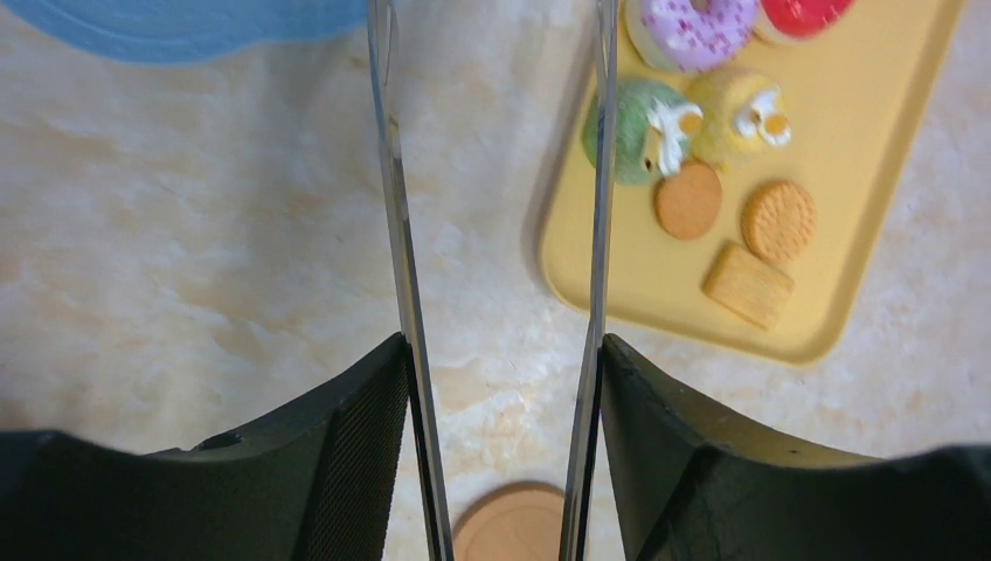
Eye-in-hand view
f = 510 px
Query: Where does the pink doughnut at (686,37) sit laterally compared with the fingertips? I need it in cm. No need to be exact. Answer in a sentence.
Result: The off-center distance of the pink doughnut at (686,37) from the gripper centerline is 9cm right.
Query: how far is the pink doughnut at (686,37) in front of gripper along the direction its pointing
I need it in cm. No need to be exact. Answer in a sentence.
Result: The fingertips would draw level with the pink doughnut at (686,37) after a forward move of 16cm.
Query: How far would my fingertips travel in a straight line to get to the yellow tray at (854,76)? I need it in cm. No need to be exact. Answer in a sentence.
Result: The straight-line distance between the gripper tips and the yellow tray is 31cm.
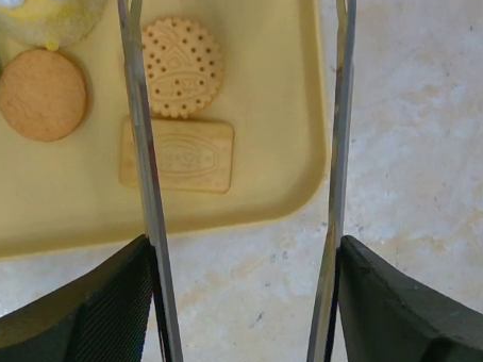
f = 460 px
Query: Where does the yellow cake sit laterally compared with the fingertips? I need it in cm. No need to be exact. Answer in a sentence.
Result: The off-center distance of the yellow cake from the gripper centerline is 9cm left.
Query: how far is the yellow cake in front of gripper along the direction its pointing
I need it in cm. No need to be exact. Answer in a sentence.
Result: The fingertips would draw level with the yellow cake after a forward move of 10cm.
